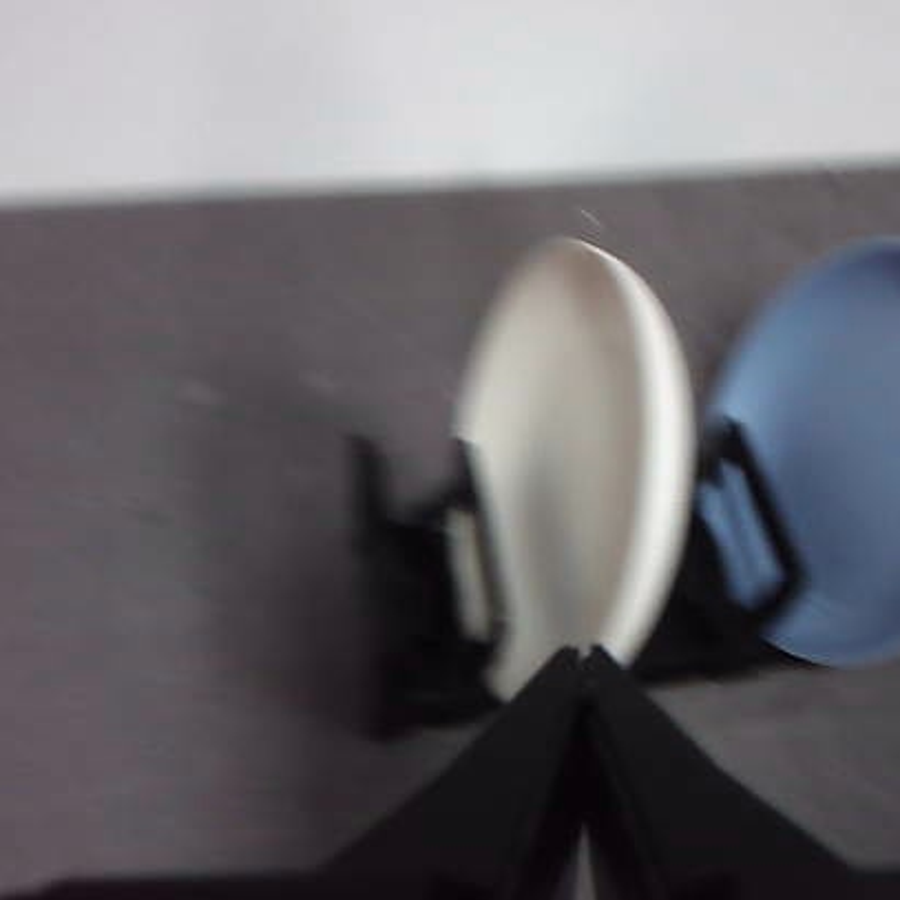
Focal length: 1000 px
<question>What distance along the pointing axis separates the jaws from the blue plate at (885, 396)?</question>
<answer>about 14.4 in</answer>
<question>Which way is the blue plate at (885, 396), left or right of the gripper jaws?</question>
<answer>right</answer>
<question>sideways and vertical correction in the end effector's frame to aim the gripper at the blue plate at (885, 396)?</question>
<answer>right 5.8 in, down 2.5 in</answer>
